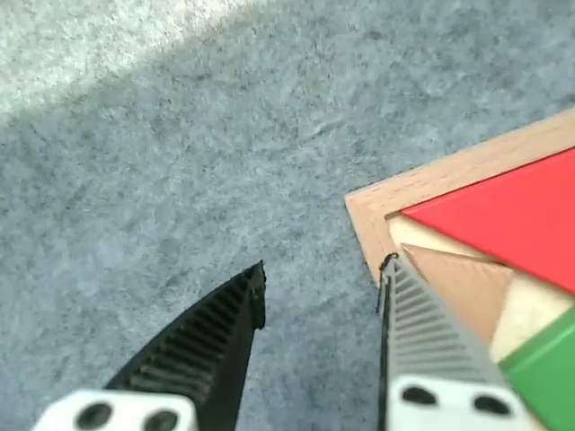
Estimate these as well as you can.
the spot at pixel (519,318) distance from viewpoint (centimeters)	13.6
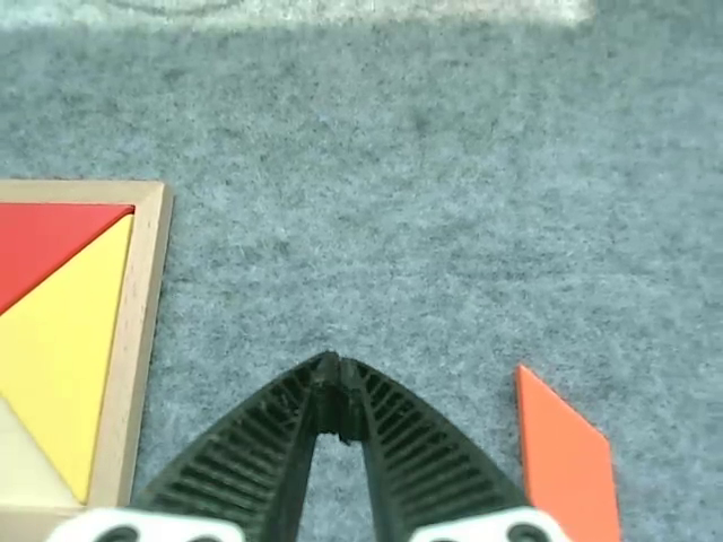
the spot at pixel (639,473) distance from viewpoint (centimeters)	16.0
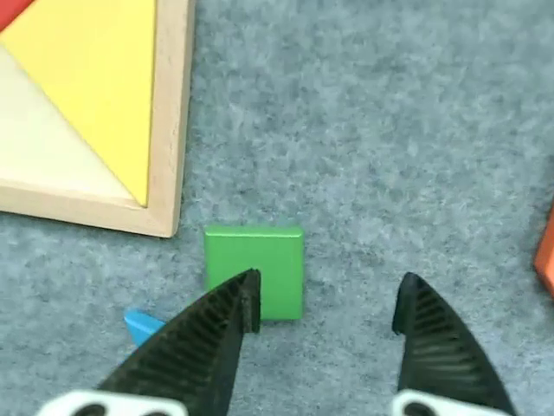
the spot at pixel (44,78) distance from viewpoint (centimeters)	12.6
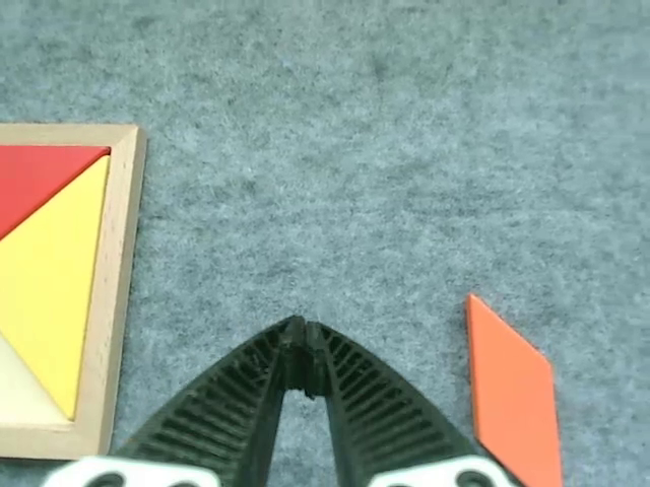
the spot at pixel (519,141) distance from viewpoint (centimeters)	17.7
